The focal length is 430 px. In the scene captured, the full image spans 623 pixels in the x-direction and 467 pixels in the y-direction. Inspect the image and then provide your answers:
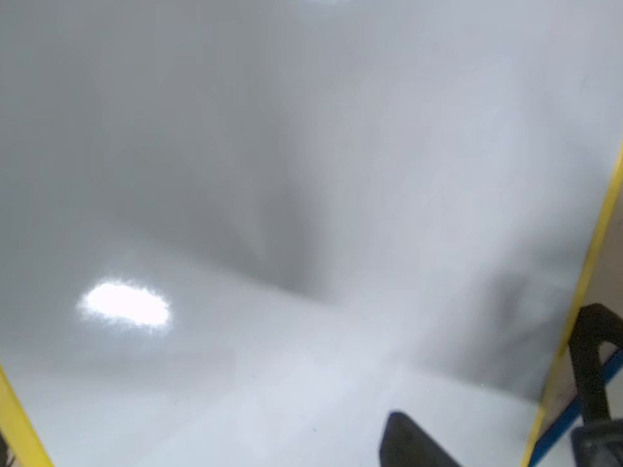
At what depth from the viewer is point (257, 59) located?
80mm

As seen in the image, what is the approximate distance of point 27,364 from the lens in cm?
7.8

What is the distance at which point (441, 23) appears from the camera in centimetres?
10.3

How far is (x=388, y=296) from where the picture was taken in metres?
0.138

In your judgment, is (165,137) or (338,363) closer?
(165,137)

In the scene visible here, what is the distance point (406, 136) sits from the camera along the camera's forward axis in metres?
0.112

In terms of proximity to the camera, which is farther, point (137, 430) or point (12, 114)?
point (137, 430)

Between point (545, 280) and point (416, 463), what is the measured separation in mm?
124

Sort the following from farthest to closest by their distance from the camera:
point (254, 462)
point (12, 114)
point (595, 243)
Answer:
point (595, 243)
point (254, 462)
point (12, 114)

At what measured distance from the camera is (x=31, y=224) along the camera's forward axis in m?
0.068

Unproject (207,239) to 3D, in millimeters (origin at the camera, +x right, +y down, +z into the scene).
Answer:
(-23, 1, 92)

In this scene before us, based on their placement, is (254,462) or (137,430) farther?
(254,462)

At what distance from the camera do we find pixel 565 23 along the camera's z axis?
0.421 ft

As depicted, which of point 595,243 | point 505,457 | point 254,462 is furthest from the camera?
point 505,457

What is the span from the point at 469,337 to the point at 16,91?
6.49 inches

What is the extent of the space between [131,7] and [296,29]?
3.2 centimetres

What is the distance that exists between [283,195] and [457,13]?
0.178ft

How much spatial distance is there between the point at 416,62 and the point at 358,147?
0.022m

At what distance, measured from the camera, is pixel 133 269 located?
0.084 metres

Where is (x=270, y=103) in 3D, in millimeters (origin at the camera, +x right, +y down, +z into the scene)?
(-9, -25, 86)

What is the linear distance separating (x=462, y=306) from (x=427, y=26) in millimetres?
93

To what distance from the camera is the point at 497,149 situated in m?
0.134

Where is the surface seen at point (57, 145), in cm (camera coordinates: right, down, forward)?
(-4.3, -1.4, 6.5)
